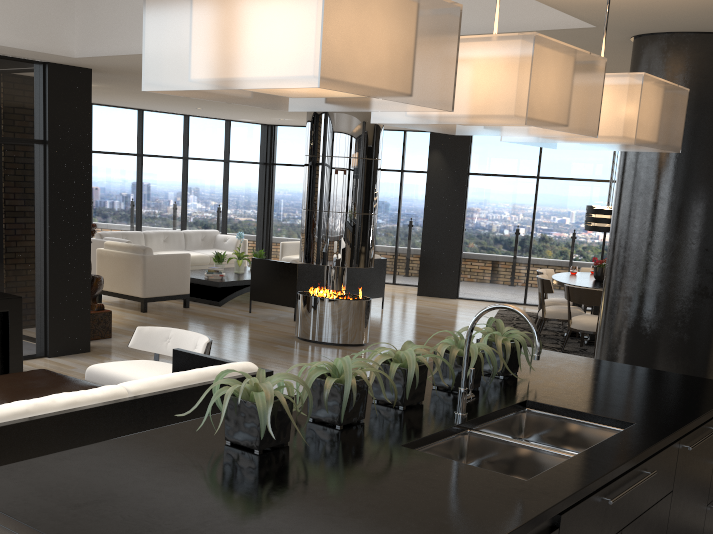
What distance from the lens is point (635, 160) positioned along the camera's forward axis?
5.17 meters

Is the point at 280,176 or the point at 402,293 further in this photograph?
the point at 280,176

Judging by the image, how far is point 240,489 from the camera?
221 centimetres

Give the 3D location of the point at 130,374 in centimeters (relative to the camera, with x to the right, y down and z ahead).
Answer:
(-158, 75, 605)

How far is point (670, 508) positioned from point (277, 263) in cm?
869

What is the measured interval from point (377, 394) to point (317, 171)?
682 cm

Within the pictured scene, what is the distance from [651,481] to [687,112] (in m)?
2.74

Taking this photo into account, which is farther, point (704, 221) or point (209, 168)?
point (209, 168)

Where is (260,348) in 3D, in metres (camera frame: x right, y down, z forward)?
(-1.04, 0.88, 9.49)

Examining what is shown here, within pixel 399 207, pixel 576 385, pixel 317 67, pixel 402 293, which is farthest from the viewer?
pixel 399 207

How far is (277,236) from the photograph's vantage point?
16.7 m

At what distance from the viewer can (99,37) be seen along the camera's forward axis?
7445mm

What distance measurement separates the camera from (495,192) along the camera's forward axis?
47.5 feet

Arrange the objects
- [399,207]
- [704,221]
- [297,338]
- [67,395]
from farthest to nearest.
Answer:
1. [399,207]
2. [297,338]
3. [704,221]
4. [67,395]

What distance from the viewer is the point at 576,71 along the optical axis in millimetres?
2837

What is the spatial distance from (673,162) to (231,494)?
3.74 m

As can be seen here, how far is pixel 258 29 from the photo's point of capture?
6.31ft

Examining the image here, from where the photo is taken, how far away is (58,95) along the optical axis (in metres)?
8.18

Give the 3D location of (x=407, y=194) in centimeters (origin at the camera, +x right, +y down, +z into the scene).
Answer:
(90, -128, 1603)

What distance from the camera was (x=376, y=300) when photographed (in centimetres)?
1392

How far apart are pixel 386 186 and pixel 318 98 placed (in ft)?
44.8

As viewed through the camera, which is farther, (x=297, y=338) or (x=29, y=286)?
(x=297, y=338)

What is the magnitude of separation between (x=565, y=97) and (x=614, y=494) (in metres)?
1.21
